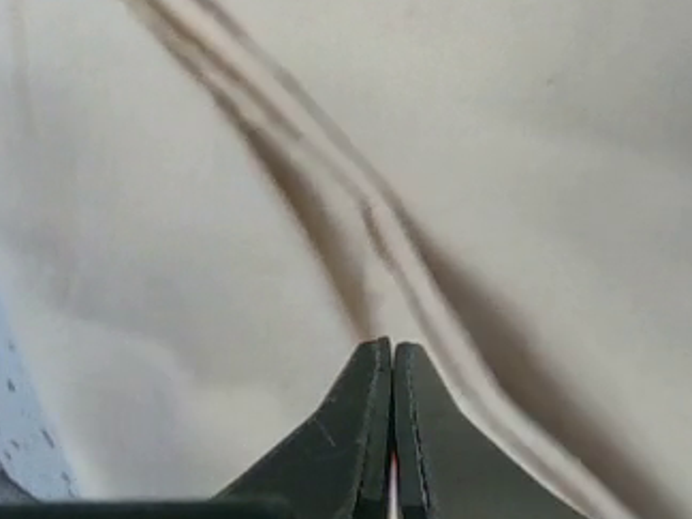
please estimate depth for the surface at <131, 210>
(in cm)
33.6

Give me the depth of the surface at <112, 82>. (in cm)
29.2

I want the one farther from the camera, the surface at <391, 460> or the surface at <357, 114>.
surface at <357, 114>

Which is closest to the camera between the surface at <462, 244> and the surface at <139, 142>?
surface at <462, 244>

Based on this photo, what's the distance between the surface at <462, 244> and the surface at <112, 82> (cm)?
14.6

